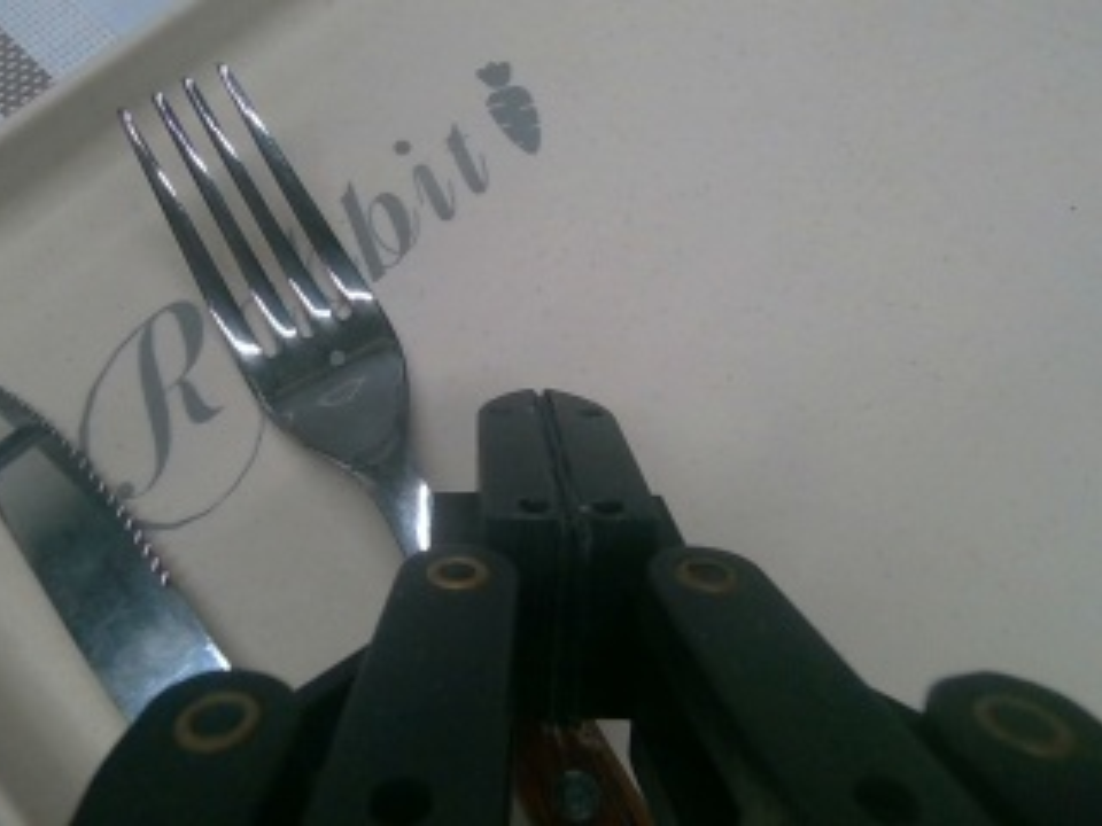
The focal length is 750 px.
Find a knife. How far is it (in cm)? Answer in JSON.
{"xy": [129, 617], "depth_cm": 10.8}
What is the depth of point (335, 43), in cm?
13.8
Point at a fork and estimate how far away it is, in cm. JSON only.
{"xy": [325, 373], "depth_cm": 12.0}
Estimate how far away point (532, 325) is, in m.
0.12
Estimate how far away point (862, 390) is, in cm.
12.1
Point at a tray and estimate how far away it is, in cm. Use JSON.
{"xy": [817, 239], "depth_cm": 12.9}
